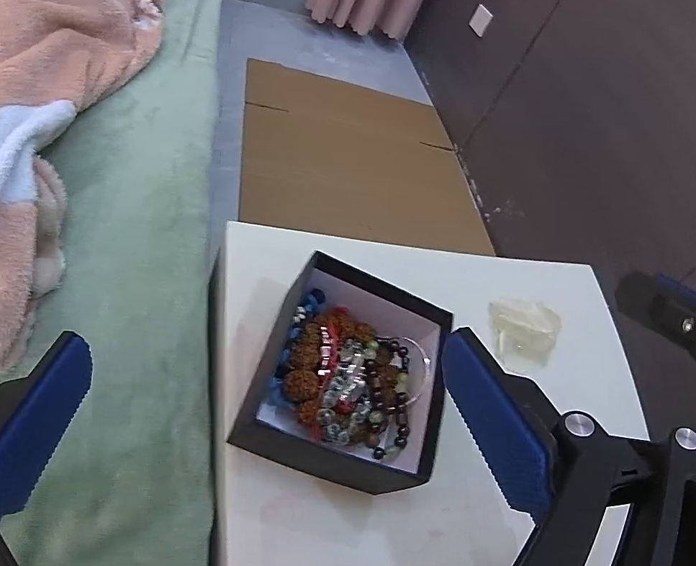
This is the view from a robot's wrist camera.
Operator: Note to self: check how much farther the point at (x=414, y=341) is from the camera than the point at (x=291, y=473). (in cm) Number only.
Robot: 5.3
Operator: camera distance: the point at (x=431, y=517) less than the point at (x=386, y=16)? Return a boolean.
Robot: True
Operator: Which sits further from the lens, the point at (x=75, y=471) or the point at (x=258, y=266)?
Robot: point at (x=258, y=266)
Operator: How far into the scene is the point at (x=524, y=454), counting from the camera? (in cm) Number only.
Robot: 7.8
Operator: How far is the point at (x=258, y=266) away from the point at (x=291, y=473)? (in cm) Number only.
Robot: 15.0
